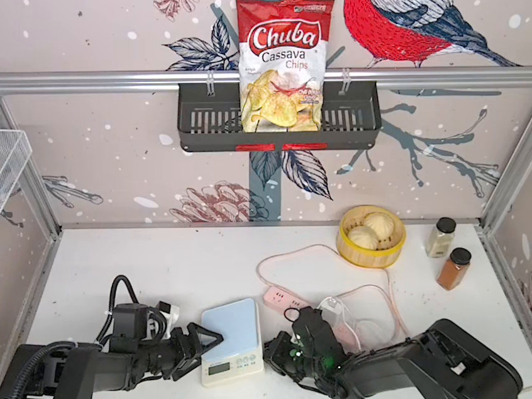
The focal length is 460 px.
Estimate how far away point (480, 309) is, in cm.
106.3
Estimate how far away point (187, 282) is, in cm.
111.0
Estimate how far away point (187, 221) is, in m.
1.264
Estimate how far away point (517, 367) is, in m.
0.971
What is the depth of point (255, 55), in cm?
87.9
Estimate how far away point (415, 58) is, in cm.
95.7
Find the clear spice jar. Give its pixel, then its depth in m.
(438, 246), 1.123 m
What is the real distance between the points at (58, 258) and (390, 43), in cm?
92.7
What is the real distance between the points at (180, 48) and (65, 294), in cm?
61.8
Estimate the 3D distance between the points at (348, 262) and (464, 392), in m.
0.621
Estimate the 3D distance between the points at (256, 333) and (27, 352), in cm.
48.3
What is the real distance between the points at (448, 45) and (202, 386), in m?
0.855
